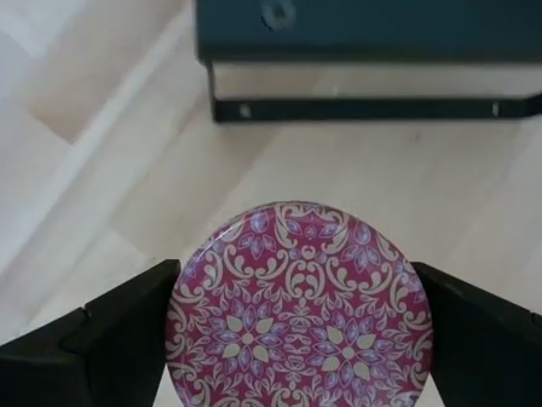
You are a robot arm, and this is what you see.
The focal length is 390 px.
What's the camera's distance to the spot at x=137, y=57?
Its depth is about 23.7 centimetres.
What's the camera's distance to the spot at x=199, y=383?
Its depth is about 8.6 centimetres.
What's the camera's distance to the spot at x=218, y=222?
Its depth is about 24.5 centimetres.
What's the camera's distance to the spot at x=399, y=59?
Its depth is about 12.3 centimetres.
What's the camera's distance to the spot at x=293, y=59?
Its depth is about 12.0 centimetres.
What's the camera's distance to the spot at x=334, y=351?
Its depth is about 8.5 centimetres.
